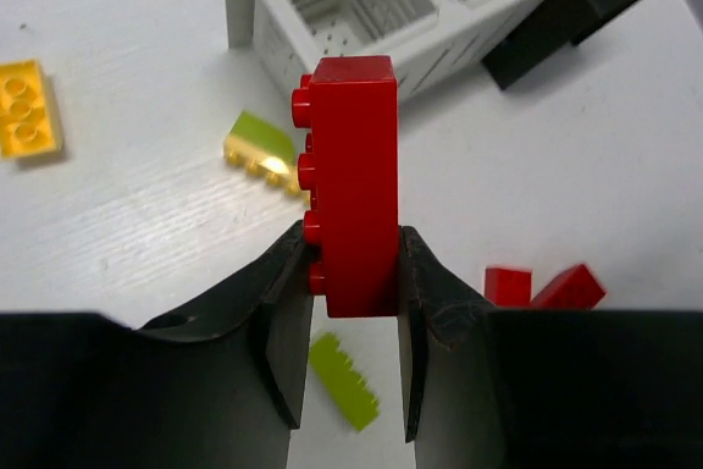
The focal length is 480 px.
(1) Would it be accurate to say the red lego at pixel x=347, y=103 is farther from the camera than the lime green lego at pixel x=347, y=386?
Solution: No
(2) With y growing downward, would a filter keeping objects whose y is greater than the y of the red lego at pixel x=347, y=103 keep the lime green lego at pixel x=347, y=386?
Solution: Yes
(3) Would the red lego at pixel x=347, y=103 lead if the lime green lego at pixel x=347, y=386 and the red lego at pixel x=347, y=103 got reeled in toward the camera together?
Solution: Yes
